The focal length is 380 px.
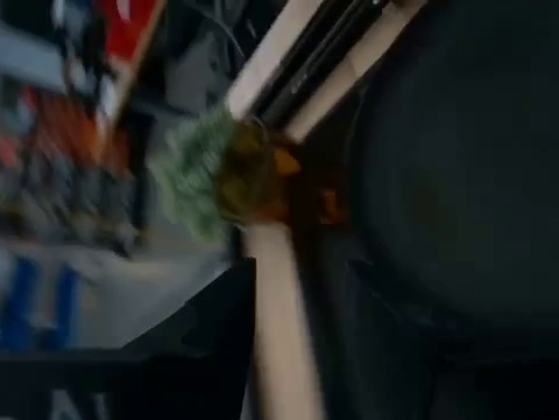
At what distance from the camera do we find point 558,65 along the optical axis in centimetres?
22.2

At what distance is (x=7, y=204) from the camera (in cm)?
353.5

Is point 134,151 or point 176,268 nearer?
point 176,268

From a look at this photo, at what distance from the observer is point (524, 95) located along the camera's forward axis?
23.4 cm

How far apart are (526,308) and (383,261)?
99 millimetres

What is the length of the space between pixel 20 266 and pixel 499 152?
427.8cm

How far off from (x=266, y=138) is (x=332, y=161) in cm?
7.1

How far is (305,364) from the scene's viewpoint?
351mm

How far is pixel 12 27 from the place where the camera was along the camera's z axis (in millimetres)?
3655

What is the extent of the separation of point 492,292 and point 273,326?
0.235 metres

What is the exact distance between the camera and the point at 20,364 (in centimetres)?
3.4

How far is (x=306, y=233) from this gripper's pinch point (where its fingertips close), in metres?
0.274

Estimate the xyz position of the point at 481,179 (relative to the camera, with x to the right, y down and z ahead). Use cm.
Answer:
(13.1, -2.0, 24.6)

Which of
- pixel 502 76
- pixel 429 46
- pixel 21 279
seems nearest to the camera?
pixel 502 76

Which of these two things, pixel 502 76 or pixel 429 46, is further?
pixel 429 46

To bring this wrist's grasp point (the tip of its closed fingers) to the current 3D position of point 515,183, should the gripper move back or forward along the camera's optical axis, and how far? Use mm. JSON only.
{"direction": "forward", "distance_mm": 118}

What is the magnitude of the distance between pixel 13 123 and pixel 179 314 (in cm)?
447.3

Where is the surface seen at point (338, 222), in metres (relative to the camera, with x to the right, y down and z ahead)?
(0.054, 0.011, 0.352)

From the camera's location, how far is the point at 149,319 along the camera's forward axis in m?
3.183

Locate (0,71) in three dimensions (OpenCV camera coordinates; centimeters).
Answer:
(-272.0, -134.5, 360.2)

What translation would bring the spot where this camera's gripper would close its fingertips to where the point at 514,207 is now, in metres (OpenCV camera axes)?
(0.132, -0.022, 0.116)

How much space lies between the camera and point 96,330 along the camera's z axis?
3811 millimetres

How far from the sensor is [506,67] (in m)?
0.247

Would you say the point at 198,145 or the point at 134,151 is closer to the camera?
the point at 198,145

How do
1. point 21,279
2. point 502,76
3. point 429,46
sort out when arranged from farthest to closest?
1. point 21,279
2. point 429,46
3. point 502,76

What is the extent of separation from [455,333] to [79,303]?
4341 millimetres

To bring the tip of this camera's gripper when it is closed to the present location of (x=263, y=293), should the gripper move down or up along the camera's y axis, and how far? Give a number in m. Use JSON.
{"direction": "down", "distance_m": 0.076}
